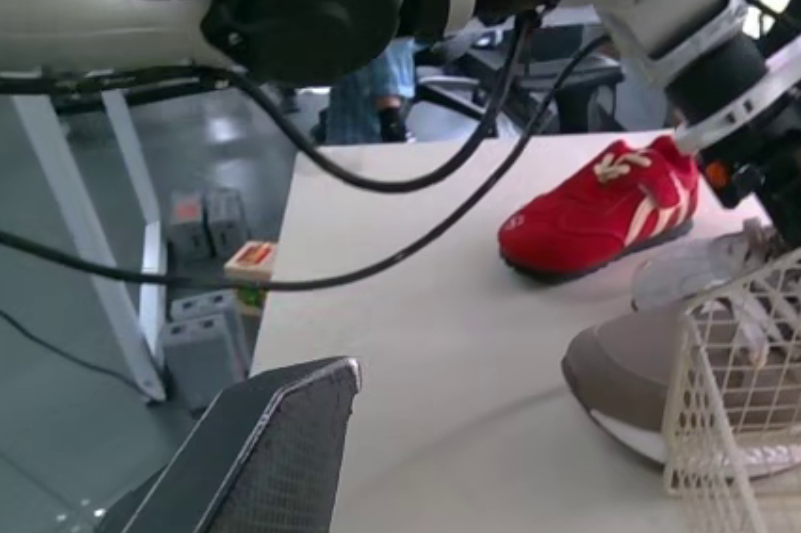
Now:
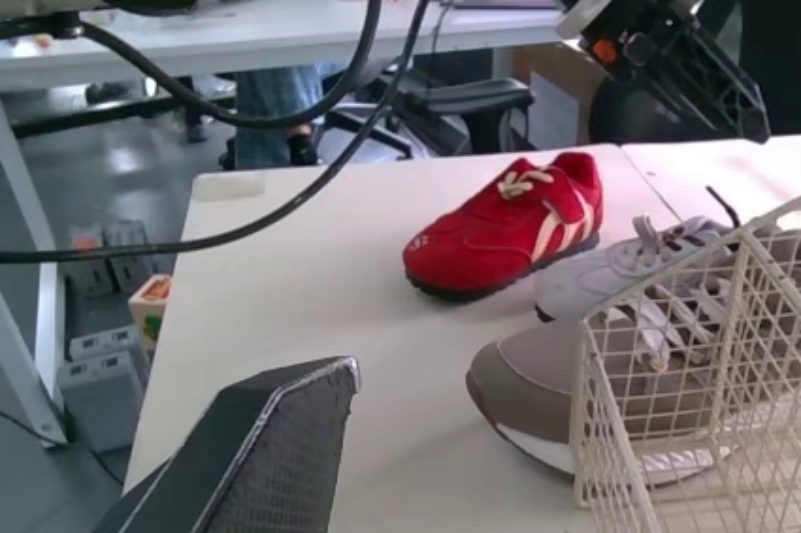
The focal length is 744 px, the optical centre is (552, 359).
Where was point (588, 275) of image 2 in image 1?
[687, 266]
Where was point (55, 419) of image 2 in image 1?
[156, 376]
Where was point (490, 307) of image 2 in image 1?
[583, 290]
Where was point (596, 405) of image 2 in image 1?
[694, 397]
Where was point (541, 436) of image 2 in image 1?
[634, 423]
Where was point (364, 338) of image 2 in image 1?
[457, 314]
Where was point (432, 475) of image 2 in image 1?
[523, 455]
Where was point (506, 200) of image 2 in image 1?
[601, 183]
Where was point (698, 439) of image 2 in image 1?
[793, 435]
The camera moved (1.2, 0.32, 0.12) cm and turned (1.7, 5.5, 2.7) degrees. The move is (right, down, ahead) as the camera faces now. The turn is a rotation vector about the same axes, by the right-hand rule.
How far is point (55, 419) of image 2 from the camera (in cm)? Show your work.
Match in image 1: (156, 376)
Lens distortion: small
With the camera's turn undone = (156, 376) rotated by (-1.7, -5.5, -2.7) degrees = (60, 421)
Disparity in x = 60 − 55 = 5 px, too small to triangulate
Estimated depth ≈ 138.8 cm
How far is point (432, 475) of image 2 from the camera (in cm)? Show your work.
Match in image 1: (523, 455)
Lens distortion: small
With the camera's turn undone = (523, 455) rotated by (-1.7, -5.5, -2.7) degrees = (456, 481)
Disparity in x = 456 − 432 = 24 px
Pixels from centre = 456 − 552 = -96 px
Depth = (focal length × move right − pixels from centre × move ahead) ÷ disparity = (744 × 1.2 − (-96) × 0.12) ÷ 24 = (892.8 − (-11.52)) ÷ 24 = 904.32 ÷ 24 = 37.7 cm
